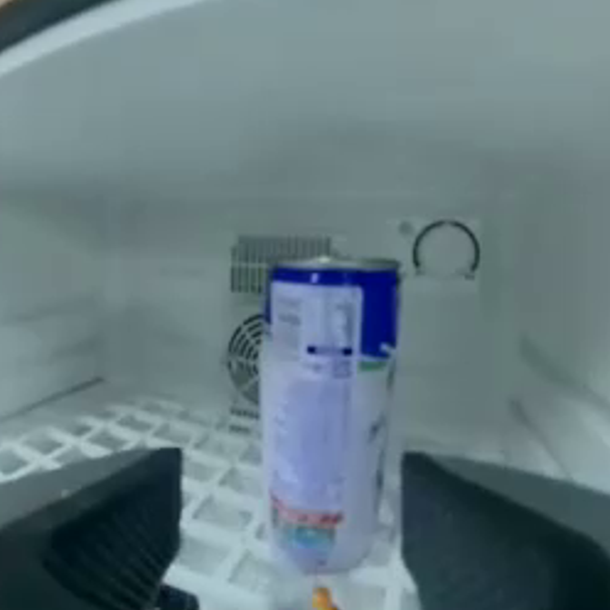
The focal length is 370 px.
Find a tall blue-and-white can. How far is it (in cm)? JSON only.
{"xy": [328, 414], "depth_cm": 12.1}
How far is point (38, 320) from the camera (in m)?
0.262
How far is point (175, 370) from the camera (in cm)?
31.9
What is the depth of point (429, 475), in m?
0.075
